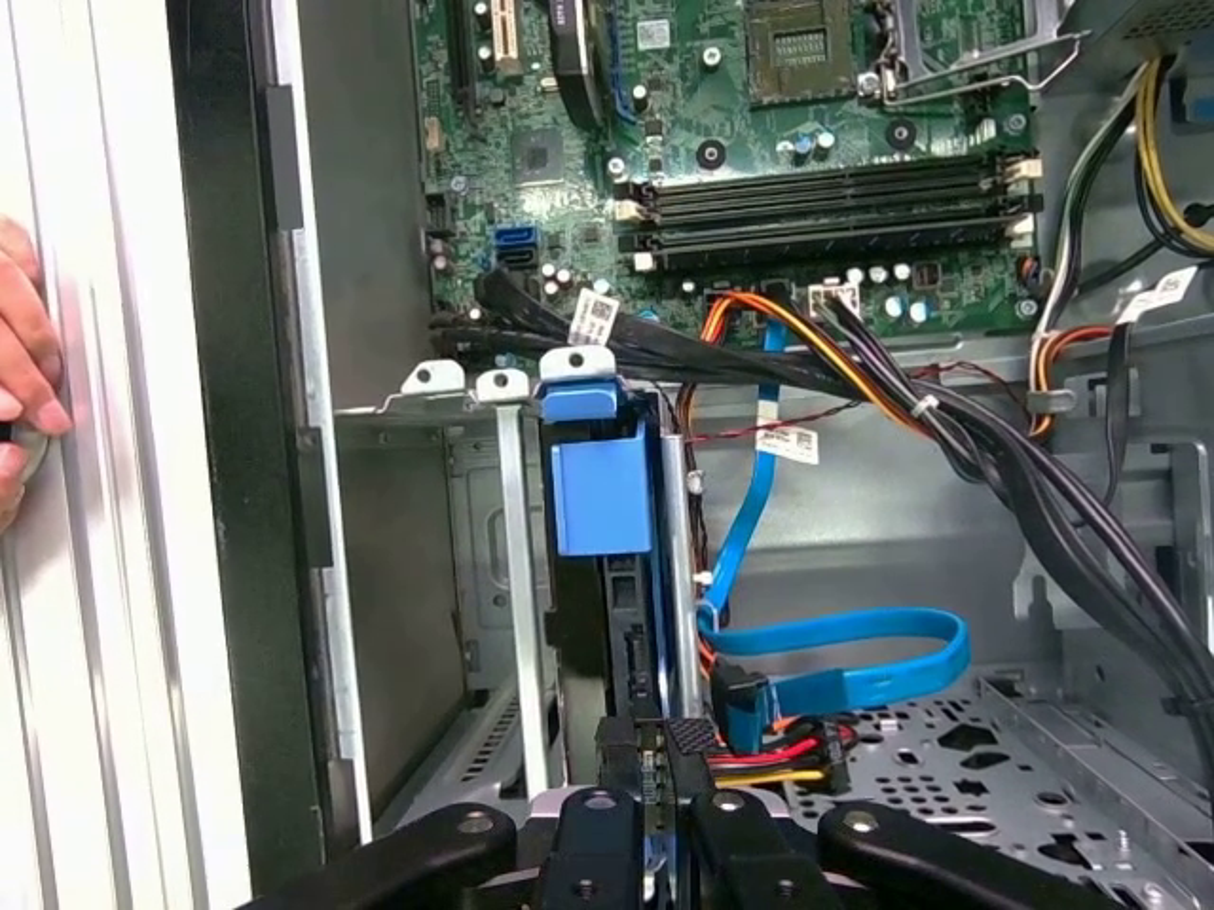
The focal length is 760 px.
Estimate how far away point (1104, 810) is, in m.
0.21
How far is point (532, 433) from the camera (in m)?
0.18
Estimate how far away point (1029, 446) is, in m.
0.23
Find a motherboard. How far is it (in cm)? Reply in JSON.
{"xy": [651, 152], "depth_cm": 30.8}
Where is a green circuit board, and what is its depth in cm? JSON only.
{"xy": [507, 162], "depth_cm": 31.4}
